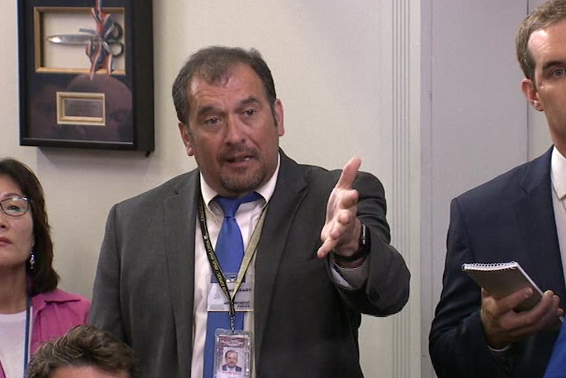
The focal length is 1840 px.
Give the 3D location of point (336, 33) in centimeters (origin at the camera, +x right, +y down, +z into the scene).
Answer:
(16, -46, 543)

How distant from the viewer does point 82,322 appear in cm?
603

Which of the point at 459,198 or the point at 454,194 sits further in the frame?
the point at 454,194

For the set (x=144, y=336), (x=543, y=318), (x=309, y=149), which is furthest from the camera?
(x=309, y=149)

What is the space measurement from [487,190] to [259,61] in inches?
26.3

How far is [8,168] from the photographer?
19.8 ft

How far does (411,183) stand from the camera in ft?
17.1

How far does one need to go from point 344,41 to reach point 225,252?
3.75ft

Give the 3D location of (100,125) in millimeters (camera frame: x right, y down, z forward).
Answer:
(-609, -214, 6139)

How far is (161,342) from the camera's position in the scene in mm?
4501

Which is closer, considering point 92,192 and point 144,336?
point 144,336

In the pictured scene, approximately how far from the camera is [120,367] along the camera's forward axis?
3.81 meters

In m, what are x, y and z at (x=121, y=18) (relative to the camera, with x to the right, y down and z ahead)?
(-0.53, -0.56, 6.00)

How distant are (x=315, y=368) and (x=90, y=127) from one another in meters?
2.05

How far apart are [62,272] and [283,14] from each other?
1.45 meters

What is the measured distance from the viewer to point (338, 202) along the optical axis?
12.7 feet

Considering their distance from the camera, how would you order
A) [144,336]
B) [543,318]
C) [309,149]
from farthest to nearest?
1. [309,149]
2. [144,336]
3. [543,318]

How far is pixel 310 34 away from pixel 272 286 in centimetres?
136

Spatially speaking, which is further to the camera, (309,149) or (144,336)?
(309,149)

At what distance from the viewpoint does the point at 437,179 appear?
17.2 feet

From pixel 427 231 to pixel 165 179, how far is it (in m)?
1.15

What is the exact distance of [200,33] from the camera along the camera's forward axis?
19.1ft

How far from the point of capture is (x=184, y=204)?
4645mm
